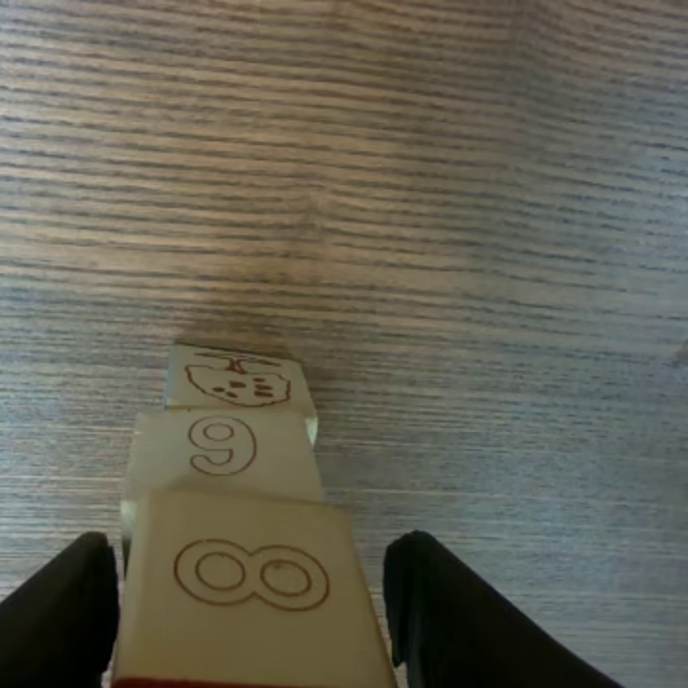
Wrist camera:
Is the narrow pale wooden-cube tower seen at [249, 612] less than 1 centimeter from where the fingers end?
No.
